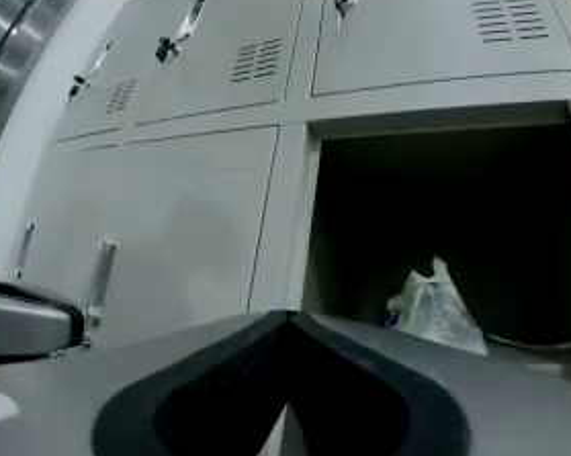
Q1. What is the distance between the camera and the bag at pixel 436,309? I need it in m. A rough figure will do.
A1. Looks like 0.26 metres.

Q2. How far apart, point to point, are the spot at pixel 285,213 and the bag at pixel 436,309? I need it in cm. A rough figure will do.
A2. My estimate is 16 centimetres.

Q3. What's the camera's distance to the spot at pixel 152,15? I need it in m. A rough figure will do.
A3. Its depth is about 0.53 metres.

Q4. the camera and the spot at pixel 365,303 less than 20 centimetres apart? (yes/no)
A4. no

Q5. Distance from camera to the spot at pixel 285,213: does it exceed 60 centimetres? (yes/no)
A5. no

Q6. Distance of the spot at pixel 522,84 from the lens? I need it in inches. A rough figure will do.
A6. Estimated at 8 inches.

